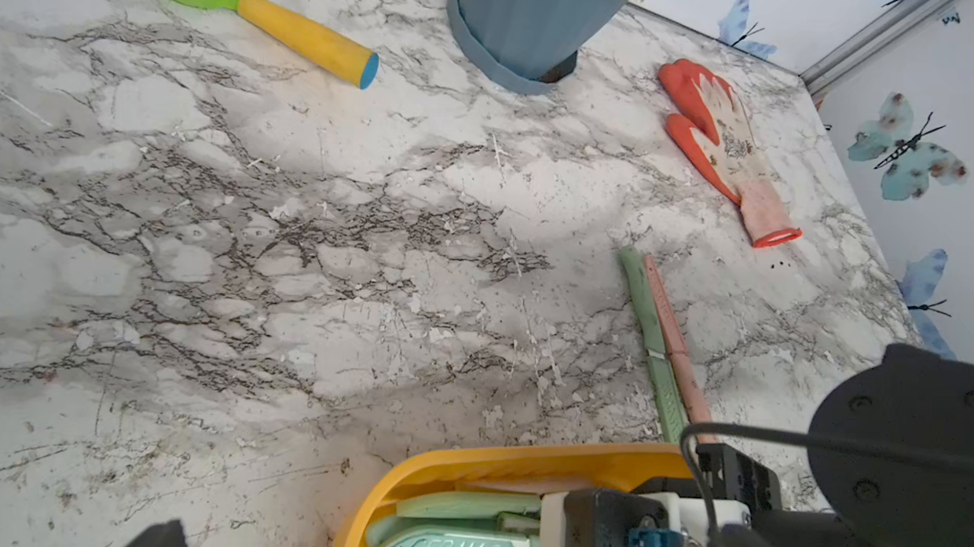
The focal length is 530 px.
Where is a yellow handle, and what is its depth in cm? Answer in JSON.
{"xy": [295, 30], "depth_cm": 36.6}
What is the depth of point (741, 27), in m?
0.770
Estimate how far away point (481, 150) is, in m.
0.425
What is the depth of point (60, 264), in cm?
26.4
